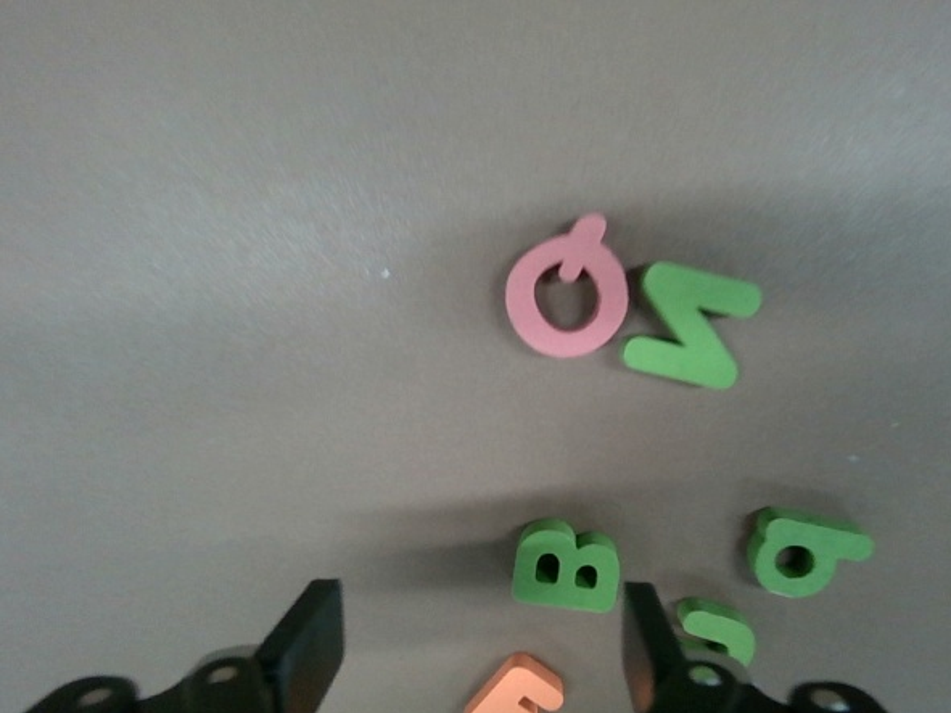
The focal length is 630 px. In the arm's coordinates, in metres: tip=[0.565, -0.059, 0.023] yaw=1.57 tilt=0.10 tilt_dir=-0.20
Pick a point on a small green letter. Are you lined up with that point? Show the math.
Small green letter: at (567, 570)
Spot straight below the gripper: (488, 575)
Gap right in the image ≈ 0.024 m
Gap up in the image ≈ 0.005 m
Image right, in the arm's axes = (cos(yaw), sin(yaw)) = (cos(1.57), sin(1.57)) = (0.001, 1.000)
Image up, in the arm's axes = (-sin(yaw), cos(yaw)) = (-1.000, 0.001)
Move = gap right × image right + gap up × image up = 0.024 × (0.001, 1.000) + 0.005 × (-1.000, 0.001) = (-0.005, 0.024) m
New position = tip + move = (0.565, -0.059) + (-0.005, 0.024) = (0.560, -0.035) m
Distance to move = √((-0.005)² + 0.024²) = 0.025 m
Lined up (within 0.02 m)? 0.025 ≥ 0.02, so no
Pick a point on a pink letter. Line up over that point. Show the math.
Pink letter: at (576, 253)
Spot straight below the gripper: (488, 575)
Gap right in the image ≈ 0.027 m
Gap up in the image ≈ 0.097 m
Image right, in the arm's axes = (cos(yaw), sin(yaw)) = (cos(1.57), sin(1.57)) = (0.001, 1.000)
Image up, in the arm's axes = (-sin(yaw), cos(yaw)) = (-1.000, 0.001)
Move = gap right × image right + gap up × image up = 0.027 × (0.001, 1.000) + 0.097 × (-1.000, 0.001) = (-0.097, 0.027) m
New position = tip + move = (0.565, -0.059) + (-0.097, 0.027) = (0.468, -0.032) m
Distance to move = √((-0.097)² + 0.027²) = 0.101 m
Lined up before the move (within 0.02 m)? 0.101 ≥ 0.02, so no
